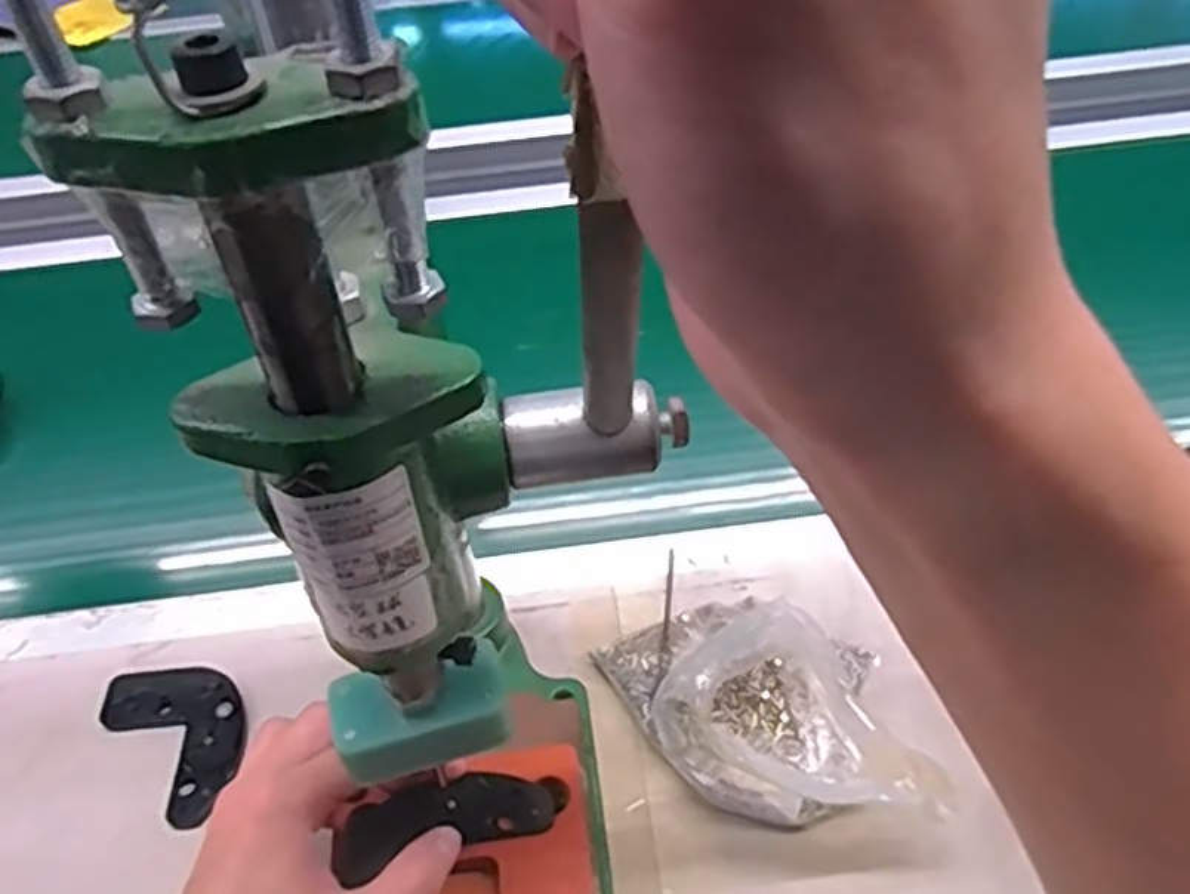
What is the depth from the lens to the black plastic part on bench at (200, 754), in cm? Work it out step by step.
Opposite edges: (176, 668), (176, 830)
Real size parallel to the image plane ≈ 8.3 cm
Size in the image = 830 - 668 = 162 px
Focal length ≈ 960 px
Distance = focal length * real size / size in the image = 960 * 8.3 / 162 = 49.2 cm
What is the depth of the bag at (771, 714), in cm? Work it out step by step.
Opposite edges: (593, 655), (949, 805)
Real size parallel to the image plane ≈ 18.2 cm
Size in the image = sqrt((949 - 593)^2 + (805 - 655)^2) = 386 px
Distance = focal length * real size / size in the image = 960 * 18.2 / 386 = 45.3 cm
